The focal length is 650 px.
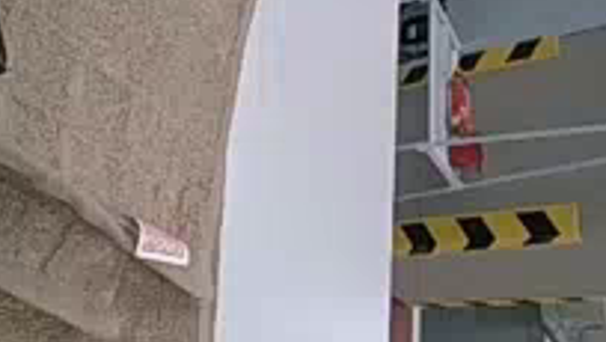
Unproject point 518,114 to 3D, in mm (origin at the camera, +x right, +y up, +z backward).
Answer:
(704, 182, -2201)

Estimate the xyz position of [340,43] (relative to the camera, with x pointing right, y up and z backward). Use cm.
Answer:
(2.6, 9.2, -48.2)

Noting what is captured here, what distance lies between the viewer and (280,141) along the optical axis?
381mm

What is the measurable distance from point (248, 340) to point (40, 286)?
143 millimetres

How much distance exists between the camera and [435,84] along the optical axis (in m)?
1.956

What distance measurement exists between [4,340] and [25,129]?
0.068 metres

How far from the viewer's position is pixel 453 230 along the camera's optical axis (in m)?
2.137

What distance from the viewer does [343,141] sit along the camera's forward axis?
462 millimetres

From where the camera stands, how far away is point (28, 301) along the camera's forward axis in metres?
0.192

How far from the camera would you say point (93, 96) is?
235mm

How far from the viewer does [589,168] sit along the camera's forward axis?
77.80 inches

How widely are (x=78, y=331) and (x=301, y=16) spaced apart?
10.83 inches

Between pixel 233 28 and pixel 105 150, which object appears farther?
pixel 233 28

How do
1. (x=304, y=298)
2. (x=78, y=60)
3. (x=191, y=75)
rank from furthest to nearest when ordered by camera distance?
1. (x=304, y=298)
2. (x=191, y=75)
3. (x=78, y=60)

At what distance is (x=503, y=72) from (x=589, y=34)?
0.283 meters

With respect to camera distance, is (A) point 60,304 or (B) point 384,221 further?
(B) point 384,221

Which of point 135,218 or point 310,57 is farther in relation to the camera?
point 310,57

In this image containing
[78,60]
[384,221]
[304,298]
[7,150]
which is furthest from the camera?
[384,221]

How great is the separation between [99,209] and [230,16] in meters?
0.142

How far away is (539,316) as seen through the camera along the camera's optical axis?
6.111 m

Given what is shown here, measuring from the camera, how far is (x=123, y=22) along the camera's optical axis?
255mm

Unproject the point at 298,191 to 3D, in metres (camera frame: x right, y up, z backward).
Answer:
(-0.004, -0.013, -0.392)

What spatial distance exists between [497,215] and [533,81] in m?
0.487
